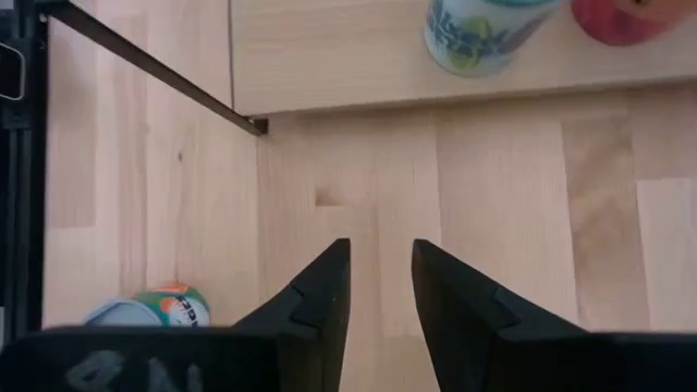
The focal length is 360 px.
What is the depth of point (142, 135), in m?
0.293
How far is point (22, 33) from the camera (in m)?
0.305
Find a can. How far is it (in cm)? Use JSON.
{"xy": [166, 306], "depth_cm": 23.4}
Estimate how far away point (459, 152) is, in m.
0.270
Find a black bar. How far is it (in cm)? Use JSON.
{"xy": [76, 22], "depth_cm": 11.6}
